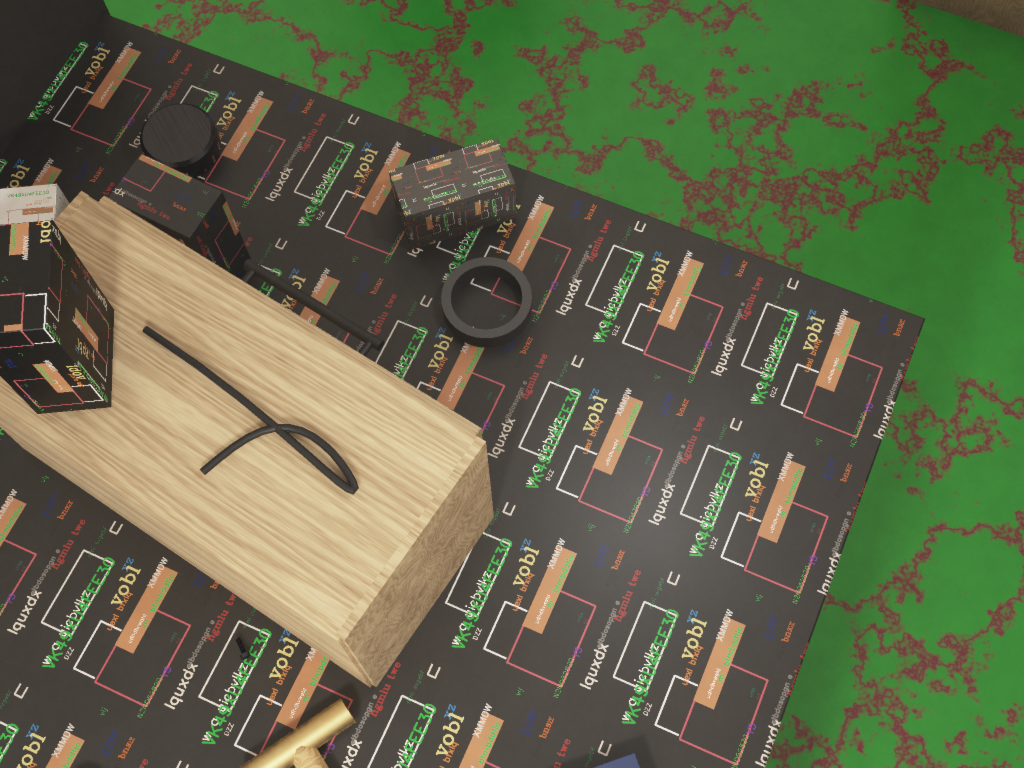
**Question:** How far does the box @ (454, 193) extend at its longest? Report lengths in metres. Reply in plain English.
**Answer:** Roughly 0.13 metres.

**Question:** Do you know how wide the roll of tape is? Report lengths in metres. Reply in plain English.
**Answer:** That'd be about 0.10 metres.

**Question:** Ignore everything else; how wide is the box @ (454, 193)? Report lengths in metres. Reply in plain English.
**Answer:** Somewhere near 0.09 metres.

